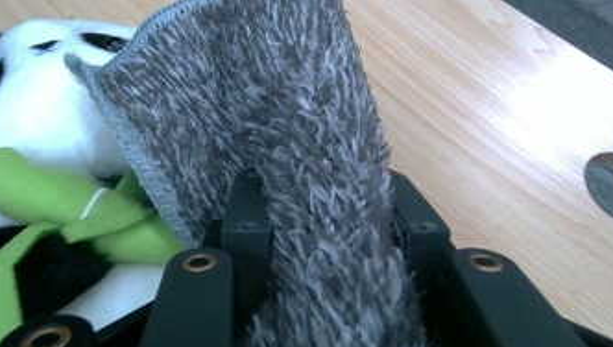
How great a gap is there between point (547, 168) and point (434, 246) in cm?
22.7

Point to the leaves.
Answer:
(61, 198)

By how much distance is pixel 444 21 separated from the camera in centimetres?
30.6

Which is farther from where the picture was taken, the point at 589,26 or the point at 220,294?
the point at 589,26

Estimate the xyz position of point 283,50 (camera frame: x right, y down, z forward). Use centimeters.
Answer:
(-0.6, -3.0, 9.8)

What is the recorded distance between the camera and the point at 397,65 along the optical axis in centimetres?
28.4

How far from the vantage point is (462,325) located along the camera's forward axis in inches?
2.55

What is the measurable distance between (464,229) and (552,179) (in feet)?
0.238

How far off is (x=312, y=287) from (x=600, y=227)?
251 millimetres

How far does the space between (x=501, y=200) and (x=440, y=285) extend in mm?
197

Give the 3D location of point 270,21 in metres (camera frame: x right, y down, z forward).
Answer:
(-0.010, -0.041, 0.107)

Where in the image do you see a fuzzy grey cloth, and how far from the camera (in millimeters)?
(301, 139), 86 millimeters

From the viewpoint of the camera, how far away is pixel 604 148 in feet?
0.896

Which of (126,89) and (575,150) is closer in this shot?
(126,89)

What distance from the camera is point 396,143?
0.258 m

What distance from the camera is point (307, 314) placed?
68 millimetres

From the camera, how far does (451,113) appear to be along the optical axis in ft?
0.893

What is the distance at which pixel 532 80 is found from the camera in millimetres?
292

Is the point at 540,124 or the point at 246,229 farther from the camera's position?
the point at 540,124
